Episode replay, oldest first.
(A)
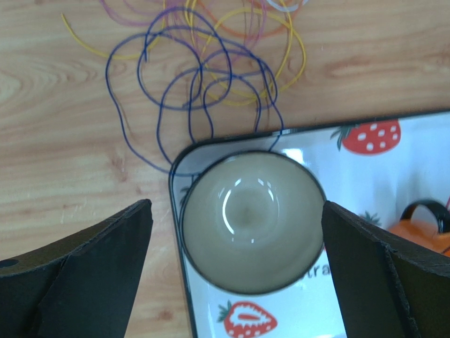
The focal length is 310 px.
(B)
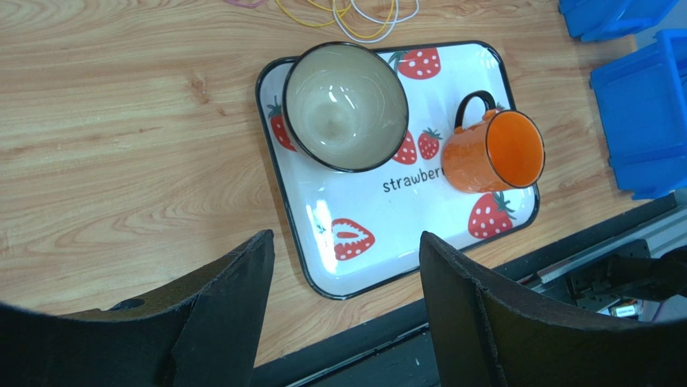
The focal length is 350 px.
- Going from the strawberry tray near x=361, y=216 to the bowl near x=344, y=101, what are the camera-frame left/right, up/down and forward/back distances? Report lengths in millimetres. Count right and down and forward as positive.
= (-19, -128, -12)
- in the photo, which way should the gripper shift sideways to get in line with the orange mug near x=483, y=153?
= right
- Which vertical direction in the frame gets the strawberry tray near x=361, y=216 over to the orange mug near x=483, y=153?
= up
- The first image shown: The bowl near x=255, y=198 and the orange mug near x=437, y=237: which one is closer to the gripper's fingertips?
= bowl
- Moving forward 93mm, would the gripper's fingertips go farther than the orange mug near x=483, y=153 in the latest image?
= No
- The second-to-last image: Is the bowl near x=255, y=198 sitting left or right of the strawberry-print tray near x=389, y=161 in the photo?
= left
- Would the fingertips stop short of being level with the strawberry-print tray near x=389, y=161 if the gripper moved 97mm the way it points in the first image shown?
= Yes
